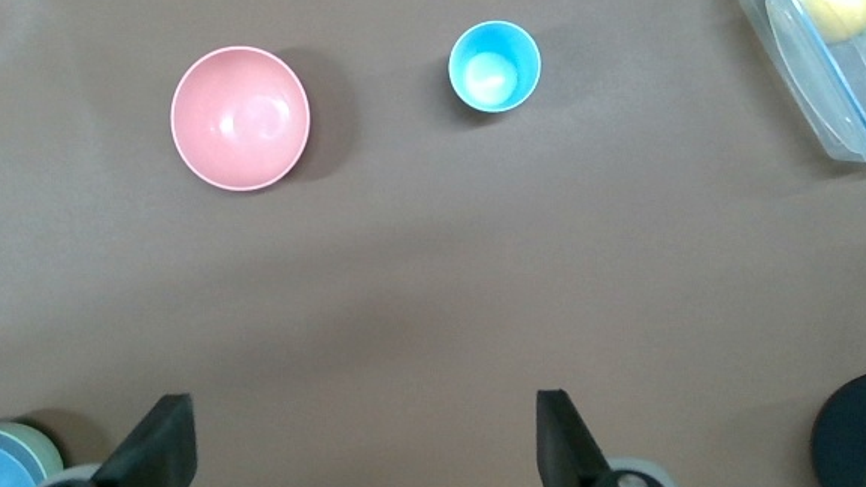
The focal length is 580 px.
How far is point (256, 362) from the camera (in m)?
0.612
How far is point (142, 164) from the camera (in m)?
0.615
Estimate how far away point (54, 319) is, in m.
0.634
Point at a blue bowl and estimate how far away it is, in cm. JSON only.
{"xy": [495, 57], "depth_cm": 56.5}
